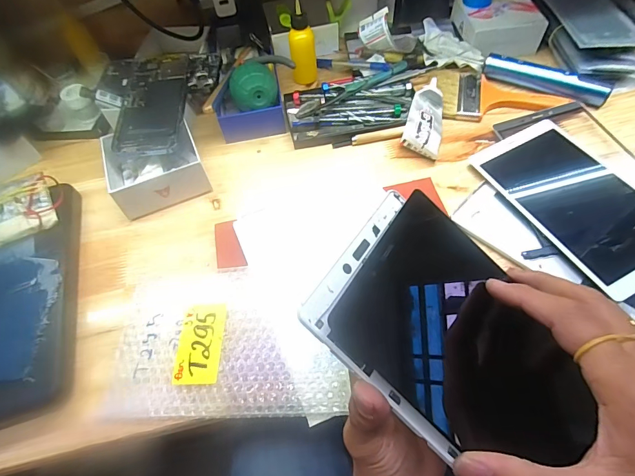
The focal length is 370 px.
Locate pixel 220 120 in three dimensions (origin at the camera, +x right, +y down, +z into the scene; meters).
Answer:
(-0.125, -0.150, 0.475)

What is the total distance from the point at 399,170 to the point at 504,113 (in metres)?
0.166

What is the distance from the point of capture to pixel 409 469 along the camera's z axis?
23.1cm

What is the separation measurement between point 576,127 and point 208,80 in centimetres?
46.1

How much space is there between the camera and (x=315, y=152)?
469 mm

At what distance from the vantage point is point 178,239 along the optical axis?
409 mm

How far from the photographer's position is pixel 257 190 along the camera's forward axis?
44.4 centimetres

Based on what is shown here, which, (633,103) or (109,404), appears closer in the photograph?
(109,404)

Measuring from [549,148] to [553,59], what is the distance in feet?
0.582

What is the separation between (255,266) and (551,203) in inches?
12.33

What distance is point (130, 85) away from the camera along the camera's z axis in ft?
1.535

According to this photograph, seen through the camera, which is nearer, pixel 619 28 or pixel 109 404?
pixel 109 404

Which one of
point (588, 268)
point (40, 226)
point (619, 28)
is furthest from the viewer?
point (619, 28)

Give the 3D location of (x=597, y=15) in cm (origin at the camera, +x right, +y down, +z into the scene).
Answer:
(35.6, -28.3, 47.1)

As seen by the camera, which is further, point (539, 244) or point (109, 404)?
point (539, 244)

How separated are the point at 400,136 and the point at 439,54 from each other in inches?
6.43

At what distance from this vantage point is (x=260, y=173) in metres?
0.460

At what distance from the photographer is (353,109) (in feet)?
1.587

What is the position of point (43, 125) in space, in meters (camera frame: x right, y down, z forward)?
(-0.377, -0.155, 0.510)

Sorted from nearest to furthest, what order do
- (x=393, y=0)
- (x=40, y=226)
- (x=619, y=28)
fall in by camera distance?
(x=40, y=226) < (x=619, y=28) < (x=393, y=0)

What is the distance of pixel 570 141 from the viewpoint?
432mm

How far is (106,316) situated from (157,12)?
45.1cm

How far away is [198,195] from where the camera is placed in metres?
0.438
